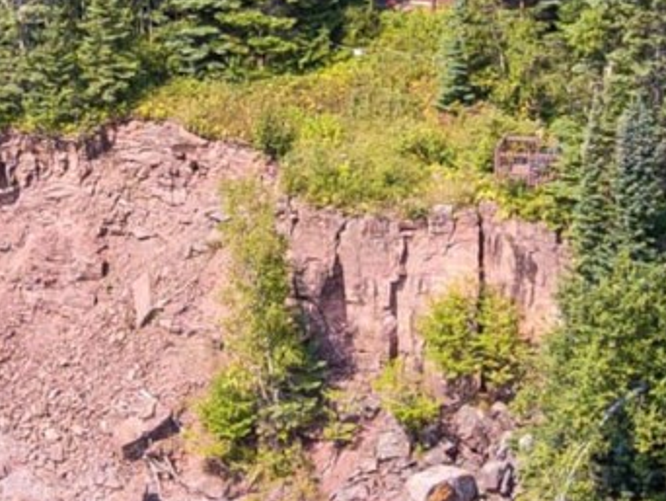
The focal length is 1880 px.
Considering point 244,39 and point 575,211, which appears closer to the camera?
point 575,211

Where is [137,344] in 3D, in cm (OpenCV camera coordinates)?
(-617, 295, 5954)

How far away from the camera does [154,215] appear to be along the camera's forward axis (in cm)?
6130

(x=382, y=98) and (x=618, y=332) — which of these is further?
(x=382, y=98)

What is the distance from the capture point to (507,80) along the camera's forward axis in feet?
194

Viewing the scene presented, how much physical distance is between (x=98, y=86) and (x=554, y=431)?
20.7 metres

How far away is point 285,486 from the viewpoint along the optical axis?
55312 millimetres

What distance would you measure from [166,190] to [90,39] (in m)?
5.75

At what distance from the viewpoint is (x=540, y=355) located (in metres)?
53.4

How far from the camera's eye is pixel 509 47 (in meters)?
59.8

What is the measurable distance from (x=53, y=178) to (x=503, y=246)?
16059 millimetres

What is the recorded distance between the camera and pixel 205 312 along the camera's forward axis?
59.0m

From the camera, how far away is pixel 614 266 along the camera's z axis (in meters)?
50.8

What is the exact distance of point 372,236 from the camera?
57331mm

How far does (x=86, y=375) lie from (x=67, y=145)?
822cm

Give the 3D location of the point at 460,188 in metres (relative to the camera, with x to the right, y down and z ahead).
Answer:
(3.88, -1.90, 57.09)

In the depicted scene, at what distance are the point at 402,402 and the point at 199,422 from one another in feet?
20.8

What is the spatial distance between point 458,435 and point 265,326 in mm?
6502

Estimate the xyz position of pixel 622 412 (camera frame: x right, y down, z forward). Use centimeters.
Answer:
(770, 430, 4987)

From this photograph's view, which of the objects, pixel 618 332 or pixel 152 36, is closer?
pixel 618 332

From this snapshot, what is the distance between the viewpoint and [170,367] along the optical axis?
58.8m
